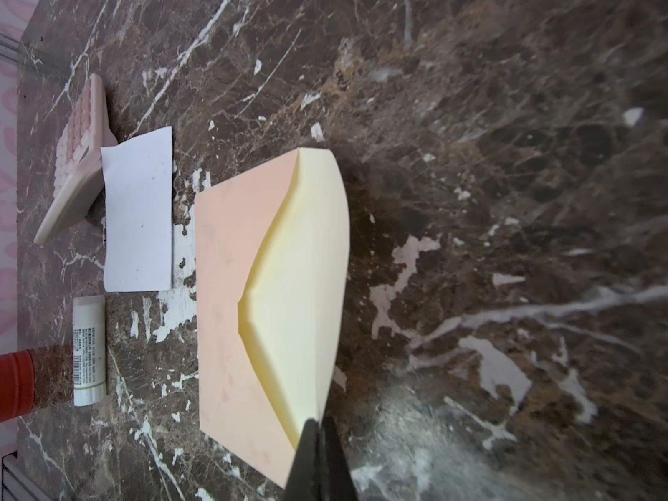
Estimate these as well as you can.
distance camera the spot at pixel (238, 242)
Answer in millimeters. Roughly 170 mm
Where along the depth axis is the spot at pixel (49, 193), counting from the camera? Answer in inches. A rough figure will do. Roughly 15 in
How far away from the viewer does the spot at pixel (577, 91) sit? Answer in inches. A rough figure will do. Roughly 4 in
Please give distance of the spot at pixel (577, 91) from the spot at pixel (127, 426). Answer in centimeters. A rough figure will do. Roughly 37 cm
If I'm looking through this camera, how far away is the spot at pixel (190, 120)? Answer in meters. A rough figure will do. Roughly 0.21 m
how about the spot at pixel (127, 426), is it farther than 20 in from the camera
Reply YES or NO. NO
